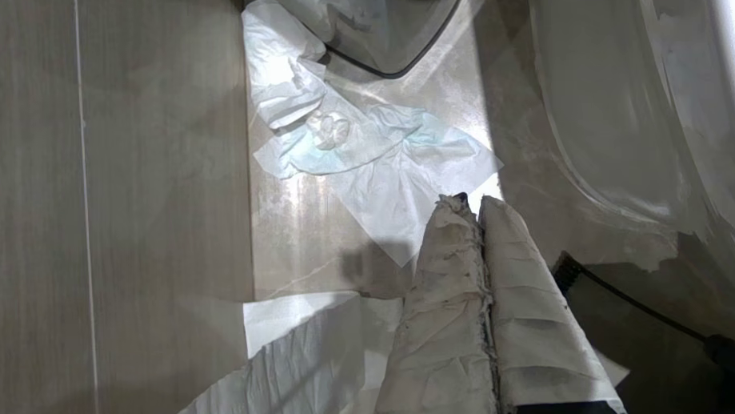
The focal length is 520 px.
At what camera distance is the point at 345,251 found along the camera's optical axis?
614mm

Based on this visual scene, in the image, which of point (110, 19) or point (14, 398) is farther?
point (110, 19)

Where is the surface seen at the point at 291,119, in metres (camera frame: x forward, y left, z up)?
(0.585, 0.080, 0.093)

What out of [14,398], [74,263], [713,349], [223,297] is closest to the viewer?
[14,398]

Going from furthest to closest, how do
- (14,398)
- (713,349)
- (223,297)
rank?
(223,297), (713,349), (14,398)

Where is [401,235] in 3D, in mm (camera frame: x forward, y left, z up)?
(597, -40, -32)

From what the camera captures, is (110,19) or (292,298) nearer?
(110,19)

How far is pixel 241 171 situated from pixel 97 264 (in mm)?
263

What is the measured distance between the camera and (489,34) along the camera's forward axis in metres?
0.609

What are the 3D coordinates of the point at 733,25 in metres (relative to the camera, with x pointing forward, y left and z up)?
(0.166, -0.123, 0.061)

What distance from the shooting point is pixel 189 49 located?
49.9 centimetres

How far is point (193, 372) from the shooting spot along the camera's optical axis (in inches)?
19.00

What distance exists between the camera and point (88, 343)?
1.145 ft

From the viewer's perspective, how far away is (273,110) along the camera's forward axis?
57.5 centimetres

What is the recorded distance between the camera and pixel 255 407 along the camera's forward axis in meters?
0.341

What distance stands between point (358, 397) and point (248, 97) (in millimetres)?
366

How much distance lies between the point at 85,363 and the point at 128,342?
0.151 feet

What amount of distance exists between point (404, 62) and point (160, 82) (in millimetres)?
264

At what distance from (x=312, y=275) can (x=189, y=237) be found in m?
0.170

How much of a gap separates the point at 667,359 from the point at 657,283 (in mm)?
84

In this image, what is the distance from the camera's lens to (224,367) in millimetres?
545

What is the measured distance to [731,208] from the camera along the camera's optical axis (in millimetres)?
191

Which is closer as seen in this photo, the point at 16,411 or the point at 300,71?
the point at 16,411
